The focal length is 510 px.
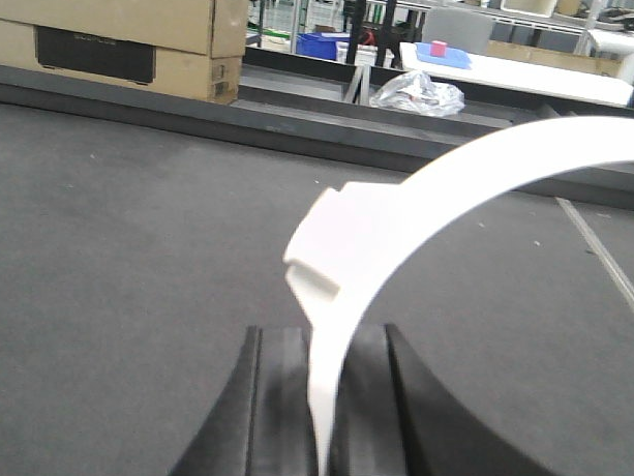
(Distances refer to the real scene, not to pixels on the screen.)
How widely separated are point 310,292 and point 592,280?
79.2cm

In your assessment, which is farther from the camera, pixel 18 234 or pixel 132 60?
pixel 132 60

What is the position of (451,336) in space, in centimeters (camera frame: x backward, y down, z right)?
(-63.3, 12.1, 16.4)

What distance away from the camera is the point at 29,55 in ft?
3.429

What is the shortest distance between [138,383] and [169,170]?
50.0cm

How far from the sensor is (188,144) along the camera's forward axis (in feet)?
3.385

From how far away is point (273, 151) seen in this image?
3.475 ft

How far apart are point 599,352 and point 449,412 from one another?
662 millimetres

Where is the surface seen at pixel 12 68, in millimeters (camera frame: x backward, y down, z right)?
(-1029, -339, -608)

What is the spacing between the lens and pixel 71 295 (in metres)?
0.603

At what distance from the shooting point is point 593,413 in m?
0.556

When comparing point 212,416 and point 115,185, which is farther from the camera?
point 115,185

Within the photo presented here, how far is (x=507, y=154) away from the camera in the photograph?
10.2cm

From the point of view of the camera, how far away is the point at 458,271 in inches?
29.90

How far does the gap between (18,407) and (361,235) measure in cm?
46.8

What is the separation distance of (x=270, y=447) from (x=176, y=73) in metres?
1.058

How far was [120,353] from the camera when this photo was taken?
53.5 centimetres

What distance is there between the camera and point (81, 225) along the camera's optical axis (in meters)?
0.731

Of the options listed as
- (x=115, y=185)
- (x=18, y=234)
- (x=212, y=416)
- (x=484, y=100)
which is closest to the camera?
(x=212, y=416)

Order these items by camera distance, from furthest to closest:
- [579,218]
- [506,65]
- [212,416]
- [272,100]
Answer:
[506,65]
[272,100]
[579,218]
[212,416]

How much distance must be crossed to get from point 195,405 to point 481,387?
0.303 metres

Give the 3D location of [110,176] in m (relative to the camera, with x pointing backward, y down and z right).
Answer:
(-0.867, -0.104, -0.349)

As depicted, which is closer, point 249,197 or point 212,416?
point 212,416
